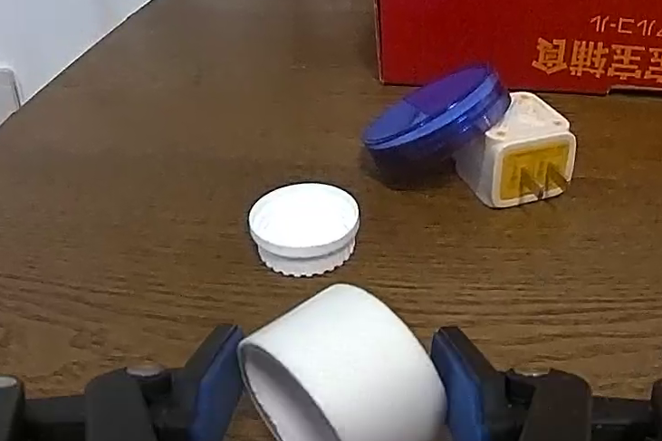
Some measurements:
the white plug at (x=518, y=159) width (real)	50 mm
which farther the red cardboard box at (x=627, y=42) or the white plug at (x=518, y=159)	the red cardboard box
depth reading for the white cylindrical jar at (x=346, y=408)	119 mm
